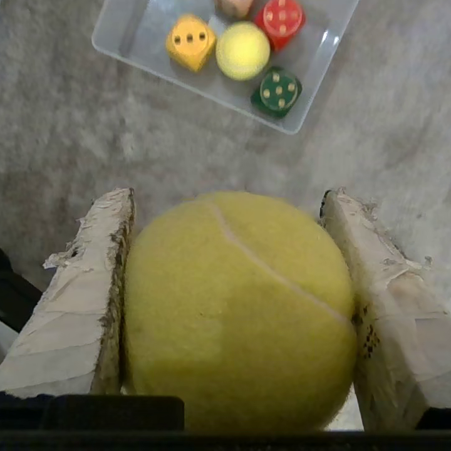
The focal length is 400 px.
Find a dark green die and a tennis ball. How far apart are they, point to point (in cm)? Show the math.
Dark green die: pixel (276, 92), depth ≈ 48.2 cm
Tennis ball: pixel (242, 50), depth ≈ 47.0 cm
Offset across the image ≈ 6.2 cm
Depth offset = 48.2 - 47.0 = 1.2 cm
Straight-line distance = sqrt(offset across the image^2 + depth offset^2) = sqrt(6.2^2 + 1.2^2) = 6.3 cm
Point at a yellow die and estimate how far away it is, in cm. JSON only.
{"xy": [188, 41], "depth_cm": 47.6}
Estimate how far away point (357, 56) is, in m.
0.520
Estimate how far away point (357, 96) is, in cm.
52.9
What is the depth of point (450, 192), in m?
0.549
